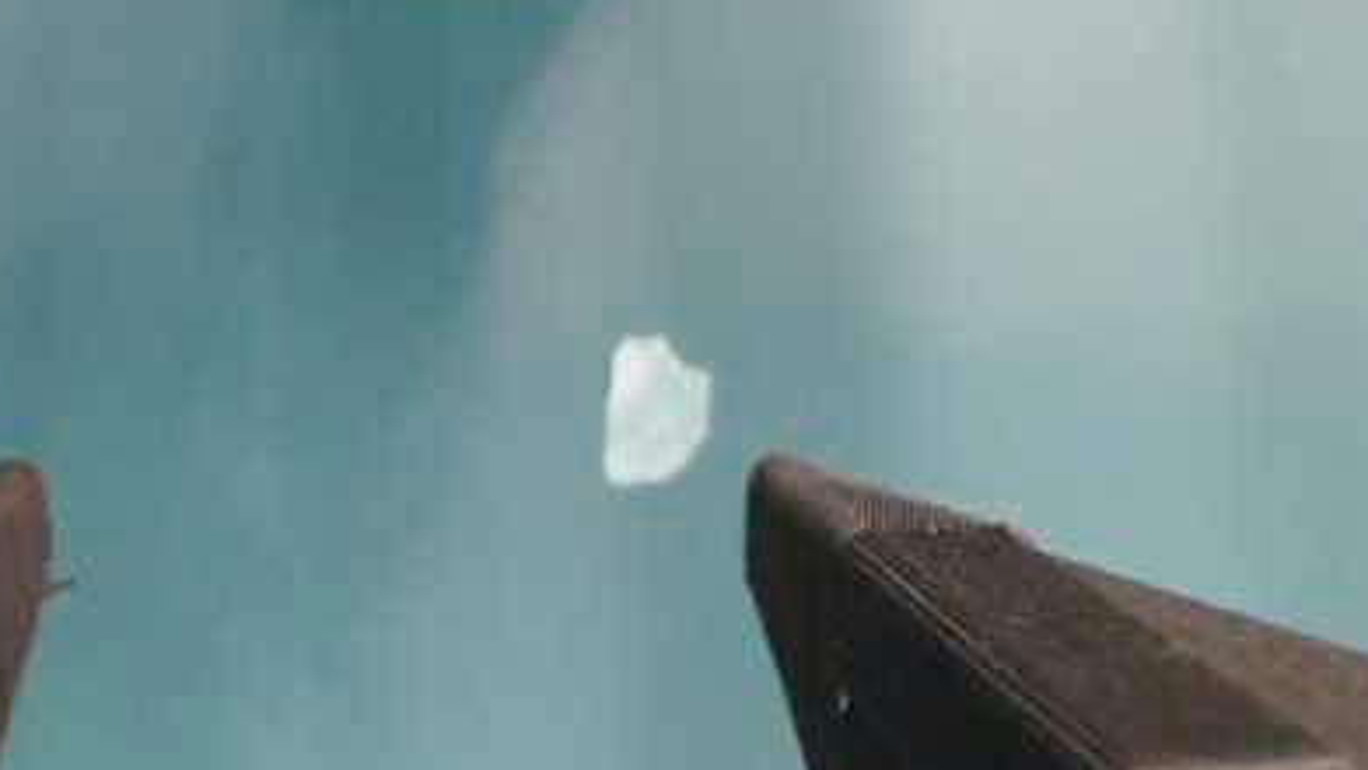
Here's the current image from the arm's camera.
The small pale scrap at (652, 411) — depth? In mm, please.
268 mm.
How wide should I open the fingers to get around the small pale scrap at (652, 411)? In mm, please.
13 mm.
Along whichever side is longest, how long is the small pale scrap at (652, 411)? In mm, please.
19 mm.
